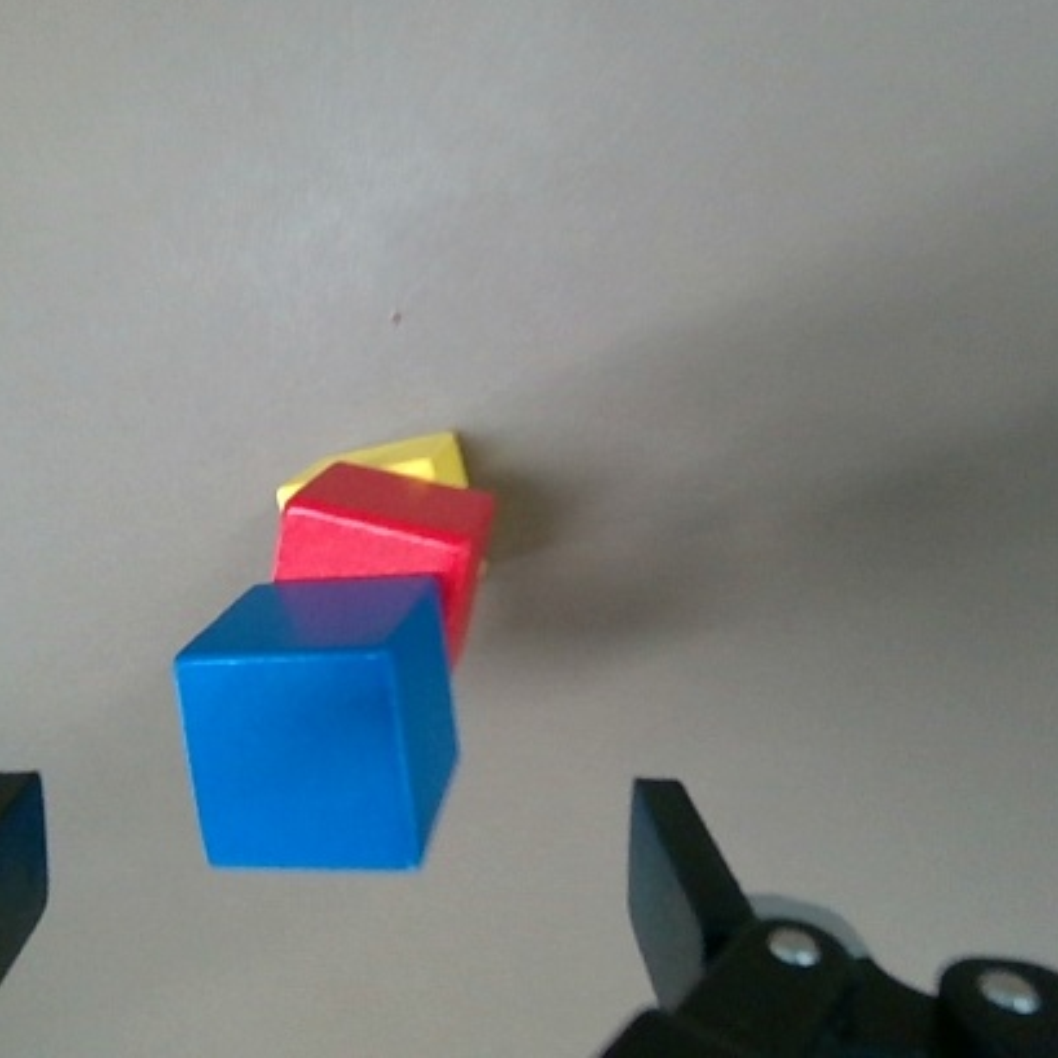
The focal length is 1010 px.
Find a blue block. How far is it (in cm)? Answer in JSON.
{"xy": [314, 689], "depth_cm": 20.6}
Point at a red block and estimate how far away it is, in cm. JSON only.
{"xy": [366, 521], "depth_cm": 24.8}
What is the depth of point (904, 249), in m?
0.30
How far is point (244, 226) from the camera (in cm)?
34.3
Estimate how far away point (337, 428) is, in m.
0.35
